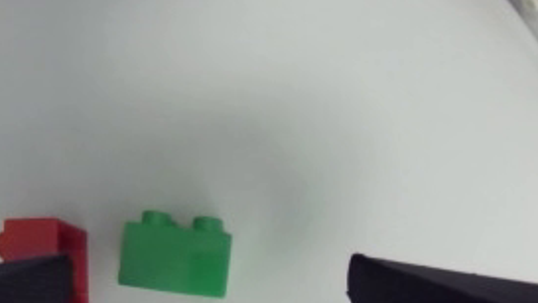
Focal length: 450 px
The green brick located at (176, 252) measures 2 centimeters across.
The physical length of the green brick located at (176, 252) comes to roughly 3 centimeters.
From the look of it, the loose red brick located at (42, 241) is 13 centimeters from the camera.
